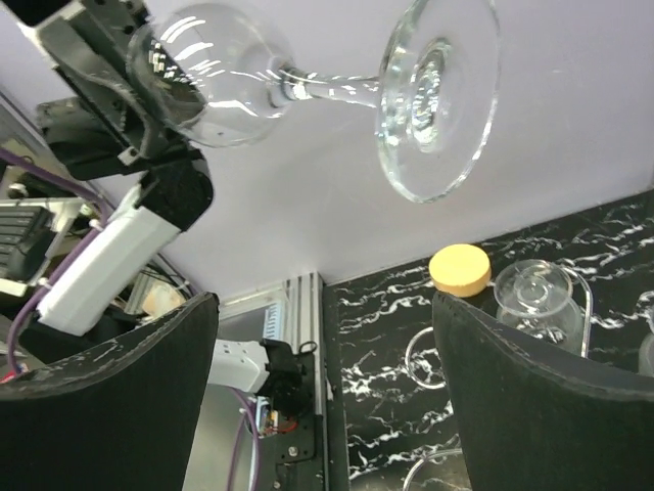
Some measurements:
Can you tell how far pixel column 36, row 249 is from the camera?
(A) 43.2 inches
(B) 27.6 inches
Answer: B
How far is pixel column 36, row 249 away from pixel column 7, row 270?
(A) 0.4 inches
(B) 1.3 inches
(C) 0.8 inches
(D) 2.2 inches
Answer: D
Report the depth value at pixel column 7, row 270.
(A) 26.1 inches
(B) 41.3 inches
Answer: A
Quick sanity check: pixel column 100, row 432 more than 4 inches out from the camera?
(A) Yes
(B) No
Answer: B
